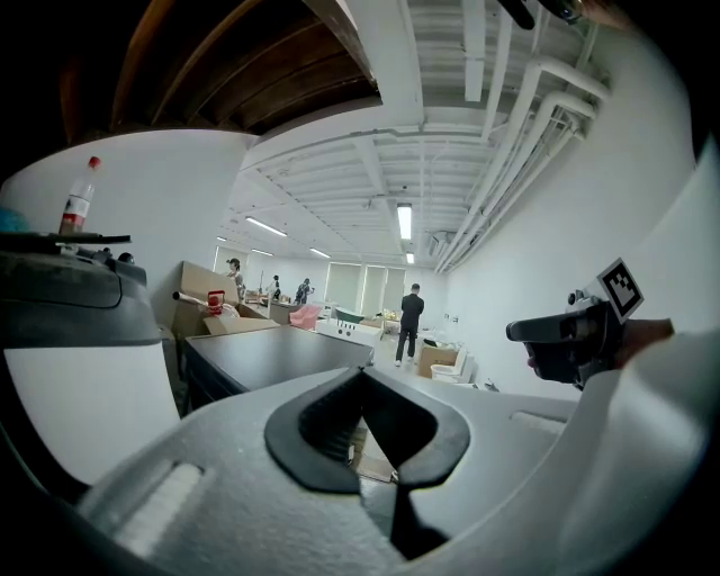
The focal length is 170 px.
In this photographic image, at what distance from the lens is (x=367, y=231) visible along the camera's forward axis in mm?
4080

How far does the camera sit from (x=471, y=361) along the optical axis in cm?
211.7

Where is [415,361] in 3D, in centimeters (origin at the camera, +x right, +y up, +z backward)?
(131.5, -179.4, -363.5)

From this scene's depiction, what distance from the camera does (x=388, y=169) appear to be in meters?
1.852

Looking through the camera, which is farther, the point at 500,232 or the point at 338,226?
the point at 338,226

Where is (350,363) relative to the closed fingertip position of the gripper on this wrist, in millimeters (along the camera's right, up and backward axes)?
(-38, -228, -458)

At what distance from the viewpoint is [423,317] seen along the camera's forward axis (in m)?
5.011

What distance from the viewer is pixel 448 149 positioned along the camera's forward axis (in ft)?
4.371

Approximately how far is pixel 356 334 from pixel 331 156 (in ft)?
10.710

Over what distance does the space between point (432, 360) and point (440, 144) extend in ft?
10.050

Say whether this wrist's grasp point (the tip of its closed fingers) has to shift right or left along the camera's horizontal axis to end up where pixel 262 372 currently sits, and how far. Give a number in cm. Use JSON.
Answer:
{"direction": "left", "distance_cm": 26.8}

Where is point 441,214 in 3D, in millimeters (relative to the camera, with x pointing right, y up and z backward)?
(1446, 1229, -2685)

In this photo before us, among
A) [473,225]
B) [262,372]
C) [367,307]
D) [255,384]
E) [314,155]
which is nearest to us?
[255,384]

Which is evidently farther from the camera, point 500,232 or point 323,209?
point 323,209

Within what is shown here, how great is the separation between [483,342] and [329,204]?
347.5 centimetres

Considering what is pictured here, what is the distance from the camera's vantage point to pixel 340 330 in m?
3.751

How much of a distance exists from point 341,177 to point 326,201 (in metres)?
0.687

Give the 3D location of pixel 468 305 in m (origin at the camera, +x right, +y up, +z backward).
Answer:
(2.237, -0.430, -3.111)

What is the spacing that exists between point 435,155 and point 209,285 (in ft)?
8.195

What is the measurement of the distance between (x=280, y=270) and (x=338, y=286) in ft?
6.537

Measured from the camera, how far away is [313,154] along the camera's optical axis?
1716 millimetres

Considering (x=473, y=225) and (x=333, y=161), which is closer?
(x=333, y=161)

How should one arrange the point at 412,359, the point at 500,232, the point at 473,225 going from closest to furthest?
1. the point at 500,232
2. the point at 473,225
3. the point at 412,359

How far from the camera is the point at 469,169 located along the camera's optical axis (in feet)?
4.968

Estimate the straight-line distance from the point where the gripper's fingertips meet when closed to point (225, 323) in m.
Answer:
0.954

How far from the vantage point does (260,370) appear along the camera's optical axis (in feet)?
1.322

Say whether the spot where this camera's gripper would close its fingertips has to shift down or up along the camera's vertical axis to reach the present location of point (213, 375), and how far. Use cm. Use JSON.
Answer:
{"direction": "down", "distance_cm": 19.4}
